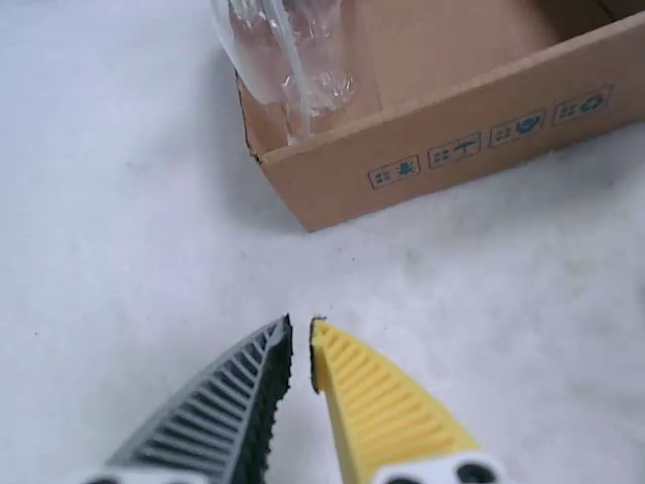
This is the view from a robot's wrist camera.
Measured from the camera, the point at (102, 83) sits behind the point at (346, 356) by 15.5cm.
Measured from the camera, the point at (619, 230) sits behind the point at (382, 113) by 2.1cm.
The depth of the point at (192, 31) is 25.9cm.
The picture puts the point at (500, 403) at a depth of 14.5cm.
From where the picture was taken, the point at (592, 108) is about 15.7cm away.
